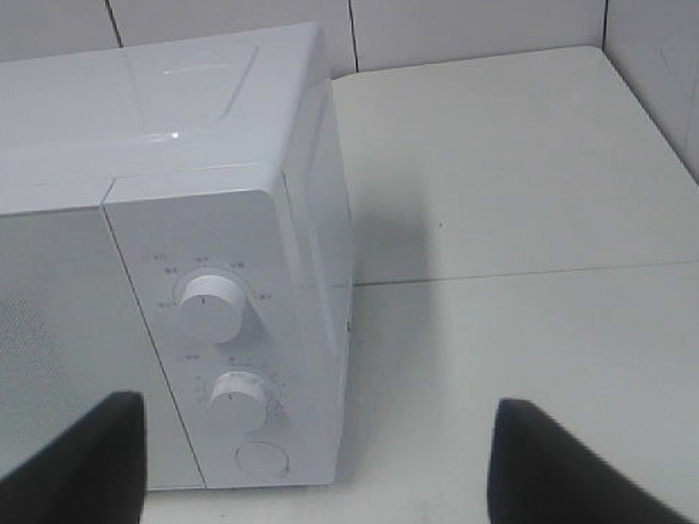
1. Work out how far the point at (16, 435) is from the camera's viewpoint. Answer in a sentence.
The range from the camera to the point at (16, 435) is 46.4cm.
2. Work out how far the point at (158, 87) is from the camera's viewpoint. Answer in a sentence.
The range from the camera to the point at (158, 87) is 48.0cm.
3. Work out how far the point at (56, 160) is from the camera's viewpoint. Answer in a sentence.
The range from the camera to the point at (56, 160) is 40.5cm.
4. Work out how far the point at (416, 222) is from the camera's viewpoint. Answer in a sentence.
The range from the camera to the point at (416, 222) is 74.4cm.
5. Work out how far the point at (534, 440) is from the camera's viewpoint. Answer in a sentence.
The range from the camera to the point at (534, 440) is 10.4cm.
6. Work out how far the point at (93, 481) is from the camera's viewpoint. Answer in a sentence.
The range from the camera to the point at (93, 481) is 9.1cm.
